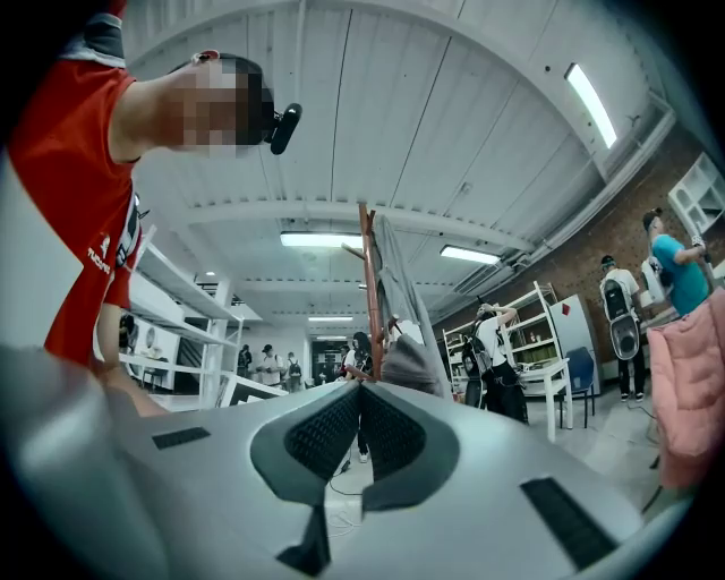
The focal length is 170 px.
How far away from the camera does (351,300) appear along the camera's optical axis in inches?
170.02

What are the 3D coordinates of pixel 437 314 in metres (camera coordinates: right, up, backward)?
(2.311, -0.715, -4.995)

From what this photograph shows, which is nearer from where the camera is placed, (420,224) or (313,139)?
(313,139)

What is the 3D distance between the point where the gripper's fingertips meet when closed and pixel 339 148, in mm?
1906

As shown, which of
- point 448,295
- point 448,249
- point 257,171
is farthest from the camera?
point 448,295

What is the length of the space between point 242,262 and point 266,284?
0.740m

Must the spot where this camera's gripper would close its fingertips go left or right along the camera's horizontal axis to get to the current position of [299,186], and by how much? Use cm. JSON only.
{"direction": "left", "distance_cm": 70.2}

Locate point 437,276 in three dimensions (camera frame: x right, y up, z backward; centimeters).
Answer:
(171.2, 32.5, -371.1)

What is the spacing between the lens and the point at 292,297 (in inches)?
153.81

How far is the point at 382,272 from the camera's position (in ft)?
1.805

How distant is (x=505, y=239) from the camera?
7.797 feet

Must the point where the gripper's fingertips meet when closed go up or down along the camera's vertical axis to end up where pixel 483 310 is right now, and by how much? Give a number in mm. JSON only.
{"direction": "down", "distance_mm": 158}

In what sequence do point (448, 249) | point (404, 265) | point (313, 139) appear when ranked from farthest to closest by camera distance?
1. point (448, 249)
2. point (313, 139)
3. point (404, 265)

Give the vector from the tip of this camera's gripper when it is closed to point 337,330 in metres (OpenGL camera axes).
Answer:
(-0.715, -1.042, -4.585)

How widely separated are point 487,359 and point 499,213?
214.5 cm

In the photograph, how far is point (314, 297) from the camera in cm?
399.4

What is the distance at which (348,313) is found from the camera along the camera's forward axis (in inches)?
186.01

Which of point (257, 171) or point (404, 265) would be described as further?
point (257, 171)

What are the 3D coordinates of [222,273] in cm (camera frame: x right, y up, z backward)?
(-255.1, 32.1, -259.8)

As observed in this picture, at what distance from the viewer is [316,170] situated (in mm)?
1539

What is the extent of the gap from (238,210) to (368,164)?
159.7 cm

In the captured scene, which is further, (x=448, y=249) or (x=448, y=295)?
(x=448, y=295)

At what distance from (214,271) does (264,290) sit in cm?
106.8

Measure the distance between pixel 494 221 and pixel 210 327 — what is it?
4879 mm

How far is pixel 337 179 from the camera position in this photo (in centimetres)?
165.9

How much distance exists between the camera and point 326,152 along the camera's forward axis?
1375mm

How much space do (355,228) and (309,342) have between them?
3.391 m
